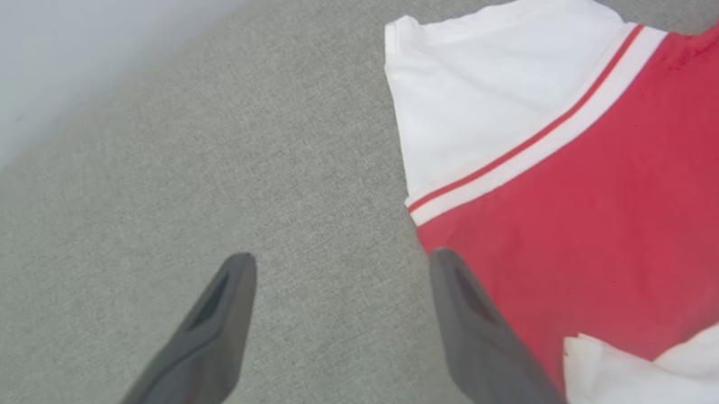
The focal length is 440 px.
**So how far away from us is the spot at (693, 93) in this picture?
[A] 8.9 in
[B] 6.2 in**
A

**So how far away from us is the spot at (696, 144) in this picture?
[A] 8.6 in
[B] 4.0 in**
A

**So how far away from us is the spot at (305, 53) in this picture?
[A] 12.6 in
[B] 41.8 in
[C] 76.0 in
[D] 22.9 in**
A

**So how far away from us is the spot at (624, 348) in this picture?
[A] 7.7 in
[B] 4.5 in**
A

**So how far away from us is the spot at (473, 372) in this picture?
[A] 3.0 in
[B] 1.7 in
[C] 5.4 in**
A

